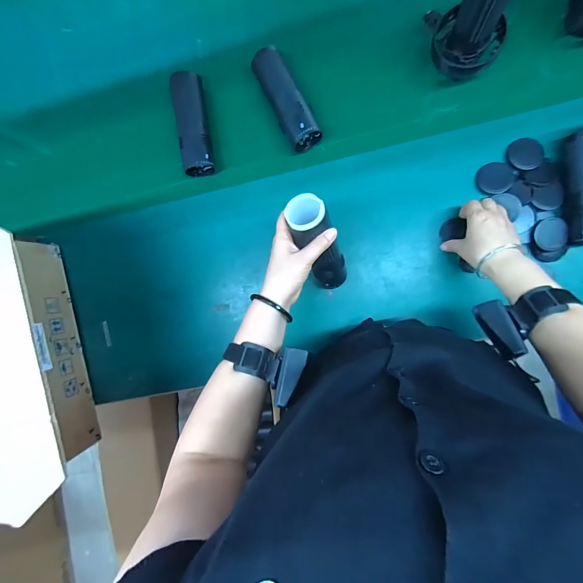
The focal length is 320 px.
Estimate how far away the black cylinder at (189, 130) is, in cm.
56.3
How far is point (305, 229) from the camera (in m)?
0.438
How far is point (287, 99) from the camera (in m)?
0.512
